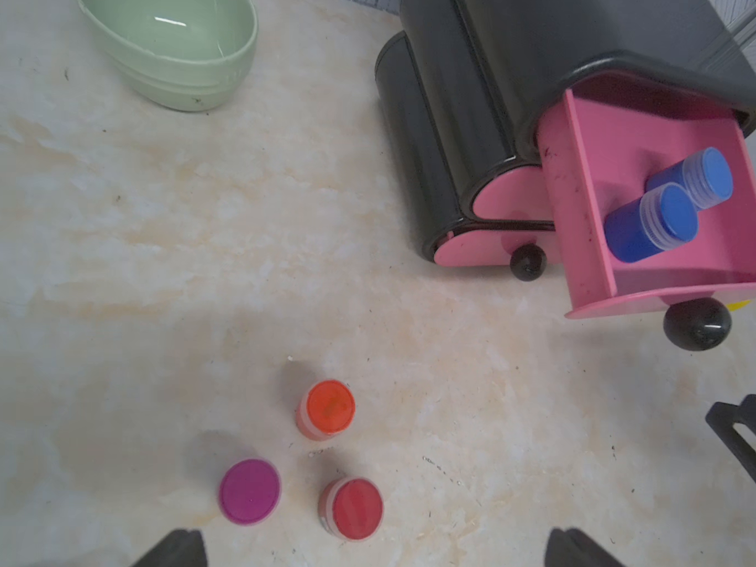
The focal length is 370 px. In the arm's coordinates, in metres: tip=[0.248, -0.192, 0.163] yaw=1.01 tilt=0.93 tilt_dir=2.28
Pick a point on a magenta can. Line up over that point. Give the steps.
Magenta can: pixel (249, 491)
Going straight down, the gripper lands at: (273, 514)
Offset right in the picture ~ -0.018 m
Offset up in the picture ~ 0.011 m
Picture right, in the arm's axes = (cos(yaw), sin(yaw)) = (cos(1.01), sin(1.01)) = (0.532, 0.847)
Picture up, in the arm's axes = (-sin(yaw), cos(yaw)) = (-0.847, 0.532)
Move = offset right * picture right + offset up * picture up = -0.018 * (0.532, 0.847) + 0.011 * (-0.847, 0.532) = (-0.019, -0.009) m
Goal = tip + move = (0.248, -0.192) + (-0.019, -0.009) = (0.229, -0.201) m
Length of the move = sqrt((-0.019)**2 + (-0.009)**2) = 0.021 m
Lined up before moving (within 0.02 m)? 0.021 >= 0.02, so no
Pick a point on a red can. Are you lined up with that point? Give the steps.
Red can: pixel (352, 508)
Going straight down, the gripper lands at: (273, 514)
Offset right in the picture ~ 0.039 m
Offset up in the picture ~ 0.003 m
Picture right, in the arm's axes = (cos(yaw), sin(yaw)) = (cos(1.01), sin(1.01)) = (0.532, 0.847)
Picture up, in the arm's axes = (-sin(yaw), cos(yaw)) = (-0.847, 0.532)
Move = offset right * picture right + offset up * picture up = 0.039 * (0.532, 0.847) + 0.003 * (-0.847, 0.532) = (0.018, 0.035) m
Goal = tip + move = (0.248, -0.192) + (0.018, 0.035) = (0.266, -0.157) m
Length of the move = sqrt(0.018**2 + 0.035**2) = 0.039 m
Lined up (within 0.02 m)? 0.039 >= 0.02, so no
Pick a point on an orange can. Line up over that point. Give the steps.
Orange can: pixel (326, 408)
Going straight down, the gripper lands at: (273, 514)
Offset right in the picture ~ 0.023 m
Offset up in the picture ~ 0.054 m
Picture right, in the arm's axes = (cos(yaw), sin(yaw)) = (cos(1.01), sin(1.01)) = (0.532, 0.847)
Picture up, in the arm's axes = (-sin(yaw), cos(yaw)) = (-0.847, 0.532)
Move = offset right * picture right + offset up * picture up = 0.023 * (0.532, 0.847) + 0.054 * (-0.847, 0.532) = (-0.034, 0.048) m
Goal = tip + move = (0.248, -0.192) + (-0.034, 0.048) = (0.214, -0.144) m
Length of the move = sqrt((-0.034)**2 + 0.048**2) = 0.059 m
Lined up before moving (within 0.02 m)? 0.059 >= 0.02, so no
